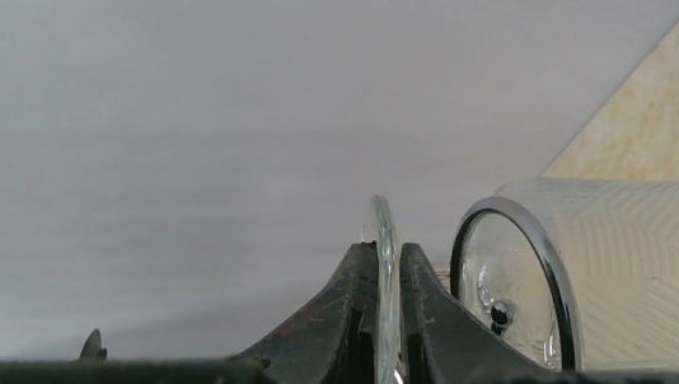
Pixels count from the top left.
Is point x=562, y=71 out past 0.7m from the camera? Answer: Nope.
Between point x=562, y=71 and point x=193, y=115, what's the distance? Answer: Around 0.326m.
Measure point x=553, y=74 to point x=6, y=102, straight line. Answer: Around 0.444m.
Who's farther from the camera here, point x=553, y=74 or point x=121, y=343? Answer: Point x=121, y=343.
